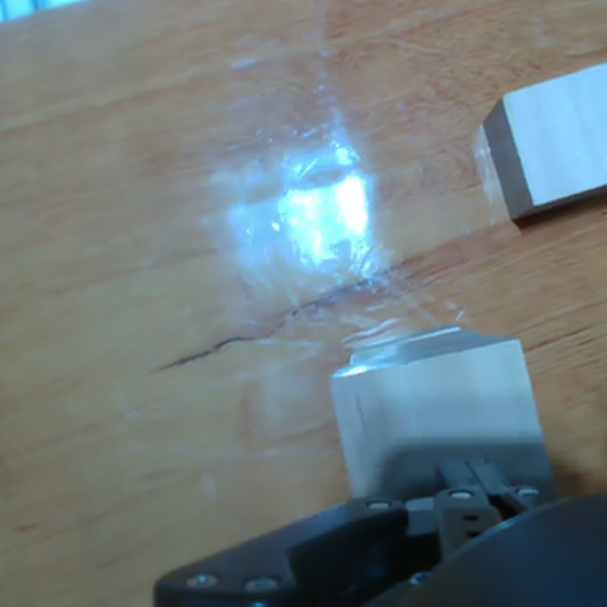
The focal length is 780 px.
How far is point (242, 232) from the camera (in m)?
0.466
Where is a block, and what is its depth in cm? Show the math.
Pixel: (557, 128)
Edges: (543, 82), (578, 197)
Size in pixels = √((578 − 543)² + (197 − 82)²) = 120 px
Actual size ≈ 6.3 cm
Depth = focal length × actual size ÷ size in pixels = 780 × 6.3 ÷ 120 = 41.0 cm
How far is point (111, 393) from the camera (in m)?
0.465
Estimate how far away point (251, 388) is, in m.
0.464
